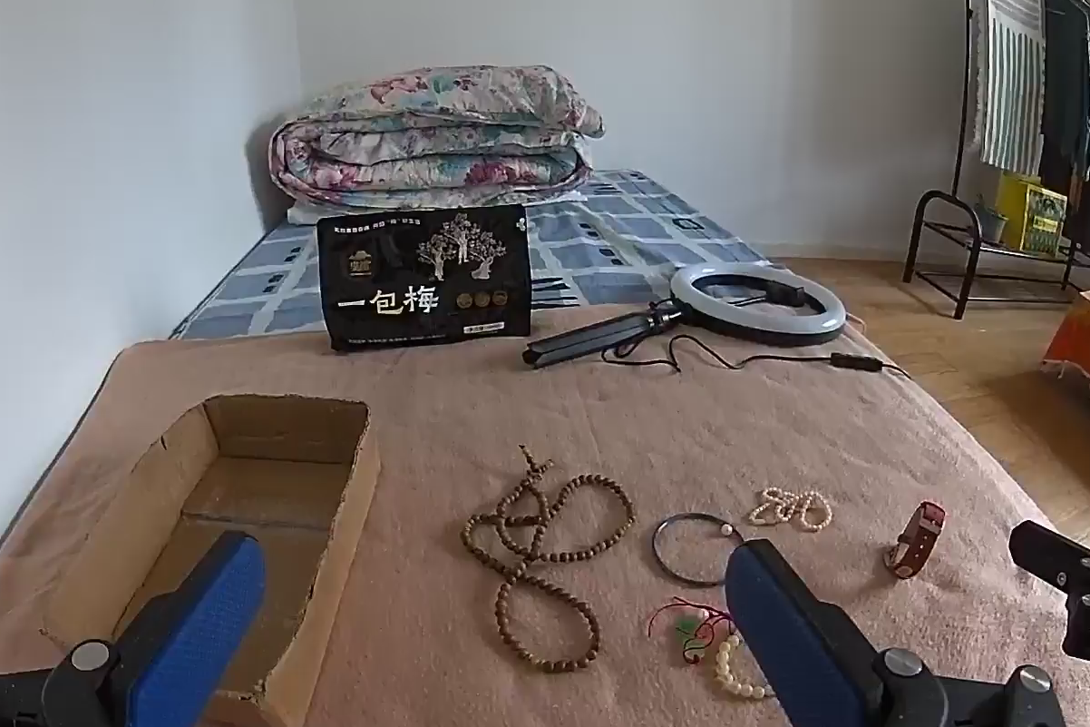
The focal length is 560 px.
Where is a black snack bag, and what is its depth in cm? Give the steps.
Location: (413, 276)
Endpoints: (320, 283), (530, 269)
Size in the image = √((530 − 320)² + (283 − 269)²) = 210 px
Actual size ≈ 23.5 cm
Distance = focal length × actual size ÷ size in the image = 560 × 23.5 ÷ 210 = 62.7 cm
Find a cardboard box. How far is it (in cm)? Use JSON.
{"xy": [277, 468], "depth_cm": 44.9}
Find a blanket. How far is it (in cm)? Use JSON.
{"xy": [449, 137], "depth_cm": 114.6}
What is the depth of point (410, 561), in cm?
37.0
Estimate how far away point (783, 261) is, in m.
1.790
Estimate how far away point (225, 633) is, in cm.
8.9
